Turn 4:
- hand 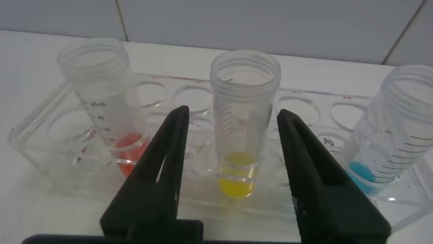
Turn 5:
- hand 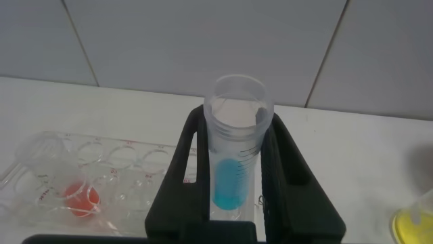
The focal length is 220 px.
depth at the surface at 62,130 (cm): 35.5
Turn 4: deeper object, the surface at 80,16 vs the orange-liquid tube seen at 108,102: surface at 80,16
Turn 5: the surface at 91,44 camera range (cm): 37.2
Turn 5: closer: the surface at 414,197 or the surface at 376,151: surface at 414,197
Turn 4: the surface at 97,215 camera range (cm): 17.0
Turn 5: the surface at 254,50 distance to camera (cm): 33.8
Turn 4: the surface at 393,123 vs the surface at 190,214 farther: surface at 190,214
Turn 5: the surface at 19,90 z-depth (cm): 42.3
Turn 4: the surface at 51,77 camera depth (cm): 30.2
